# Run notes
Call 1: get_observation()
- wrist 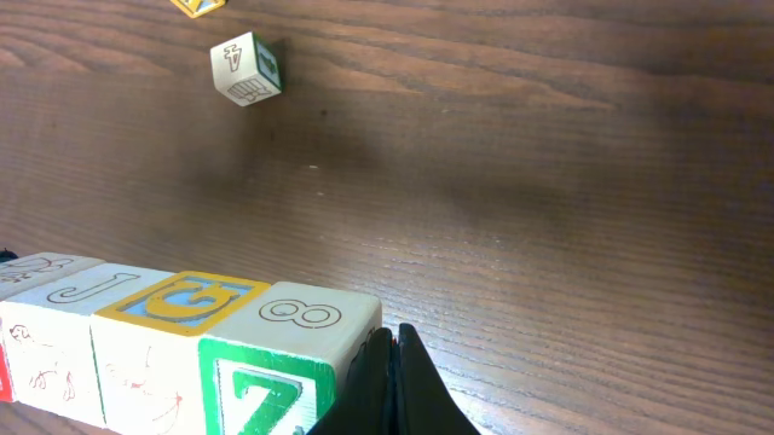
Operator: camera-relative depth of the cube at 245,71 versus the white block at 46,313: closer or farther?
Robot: farther
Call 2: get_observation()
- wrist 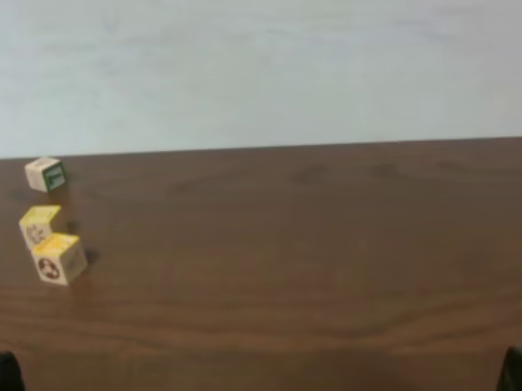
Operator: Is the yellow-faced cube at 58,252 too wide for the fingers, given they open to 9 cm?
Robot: No.
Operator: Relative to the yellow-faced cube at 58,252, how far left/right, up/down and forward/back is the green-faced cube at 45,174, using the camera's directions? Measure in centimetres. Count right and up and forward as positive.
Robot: [-7.3, 7.6, 14.4]
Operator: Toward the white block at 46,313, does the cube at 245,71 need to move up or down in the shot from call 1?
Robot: down
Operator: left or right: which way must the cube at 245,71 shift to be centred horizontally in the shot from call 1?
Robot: right
